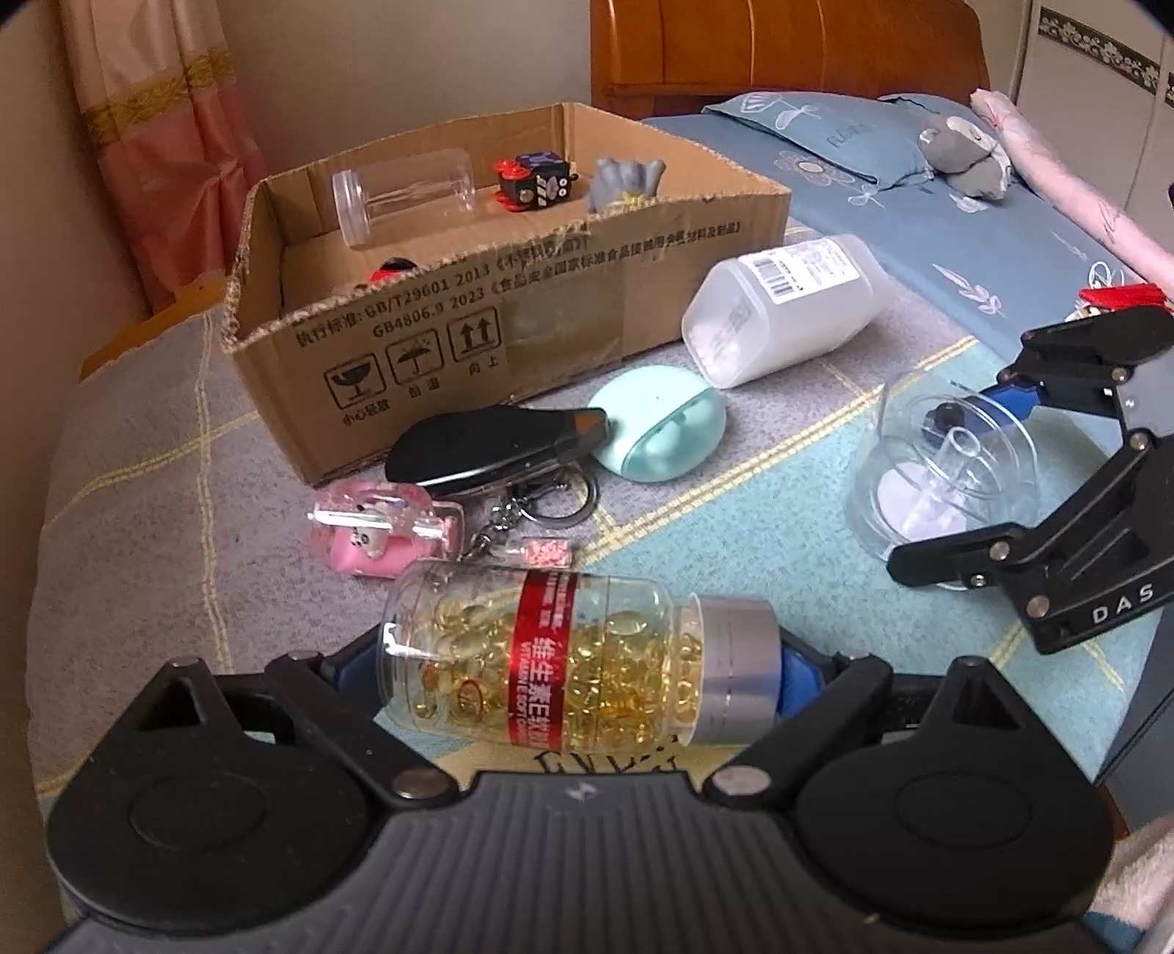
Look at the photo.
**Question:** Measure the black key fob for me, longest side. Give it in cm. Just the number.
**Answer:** 8.6

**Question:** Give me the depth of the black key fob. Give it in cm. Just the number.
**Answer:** 19.4

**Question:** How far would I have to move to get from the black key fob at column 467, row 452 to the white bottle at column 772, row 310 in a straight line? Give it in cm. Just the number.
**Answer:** 12.6

